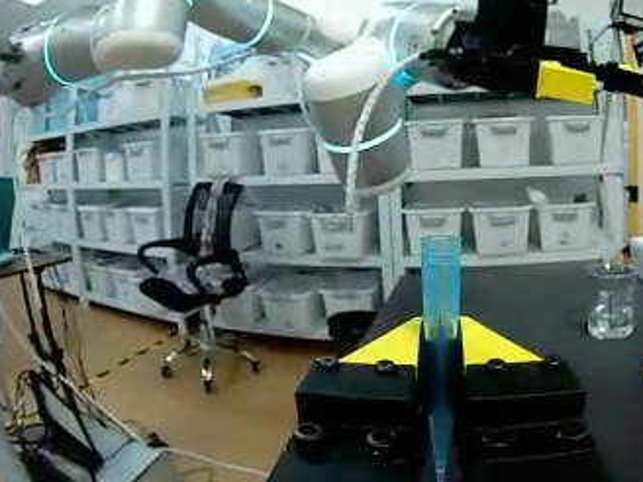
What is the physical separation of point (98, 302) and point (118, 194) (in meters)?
0.85

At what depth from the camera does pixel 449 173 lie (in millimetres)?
1838

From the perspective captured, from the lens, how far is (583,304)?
51.6 cm

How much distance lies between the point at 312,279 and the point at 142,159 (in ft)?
4.43

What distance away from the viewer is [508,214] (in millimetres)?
1731

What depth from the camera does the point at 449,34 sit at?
0.36m

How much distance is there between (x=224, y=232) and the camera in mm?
1961

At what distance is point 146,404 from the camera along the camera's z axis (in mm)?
1690

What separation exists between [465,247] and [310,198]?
103.9 cm

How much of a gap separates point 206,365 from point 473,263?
1391mm

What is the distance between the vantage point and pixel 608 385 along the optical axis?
306mm

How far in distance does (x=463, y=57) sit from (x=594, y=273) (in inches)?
11.82

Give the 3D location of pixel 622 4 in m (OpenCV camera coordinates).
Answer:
(1.239, -1.002, 1.199)

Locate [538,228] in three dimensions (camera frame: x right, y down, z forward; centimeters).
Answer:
(103.5, -4.2, 180.2)

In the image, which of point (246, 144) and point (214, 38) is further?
point (214, 38)

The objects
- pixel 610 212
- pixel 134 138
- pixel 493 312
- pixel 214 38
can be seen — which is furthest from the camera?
pixel 134 138

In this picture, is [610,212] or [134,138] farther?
[134,138]

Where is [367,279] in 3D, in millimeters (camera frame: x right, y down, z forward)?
(248, 210, 2276)

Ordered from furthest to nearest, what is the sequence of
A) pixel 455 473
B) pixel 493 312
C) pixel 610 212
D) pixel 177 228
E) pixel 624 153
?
pixel 177 228 > pixel 610 212 > pixel 624 153 > pixel 493 312 > pixel 455 473

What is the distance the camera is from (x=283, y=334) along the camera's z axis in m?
2.28

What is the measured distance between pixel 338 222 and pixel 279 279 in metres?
0.65

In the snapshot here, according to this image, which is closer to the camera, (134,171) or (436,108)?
(436,108)

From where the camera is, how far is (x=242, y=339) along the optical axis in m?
2.46
